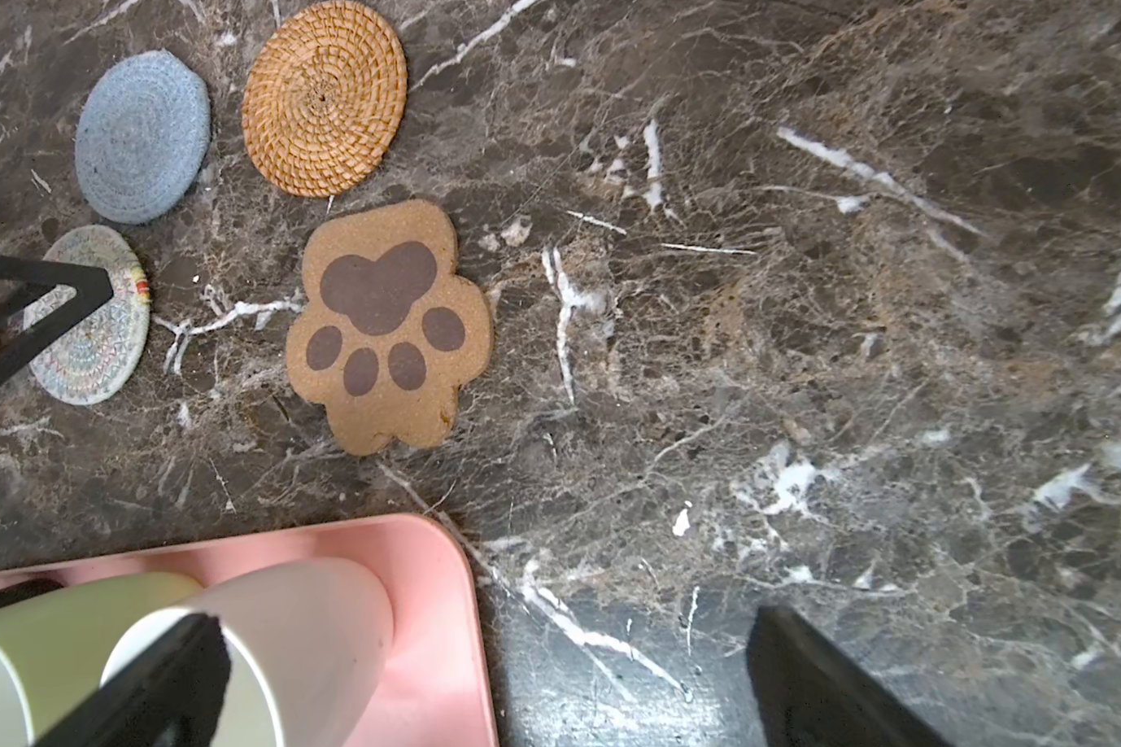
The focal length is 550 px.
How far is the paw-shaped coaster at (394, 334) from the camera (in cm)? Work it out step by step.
Real span ≈ 11.9 cm
Opposite edges: (357, 214), (414, 446)
Apparent span = √((414 − 357)² + (446 − 214)²) = 239 px
Distance from the camera = focal length × real span ÷ apparent span = 550 × 11.9 ÷ 239 = 27.4 cm
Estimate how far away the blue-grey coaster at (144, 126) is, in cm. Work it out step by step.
Real span ≈ 10.5 cm
Opposite edges: (114, 220), (169, 53)
Apparent span = √((169 − 114)² + (220 − 53)²) = 176 px
Distance from the camera = focal length × real span ÷ apparent span = 550 × 10.5 ÷ 176 = 32.8 cm
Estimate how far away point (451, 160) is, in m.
0.288
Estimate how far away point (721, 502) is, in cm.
23.7
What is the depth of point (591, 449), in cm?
25.5
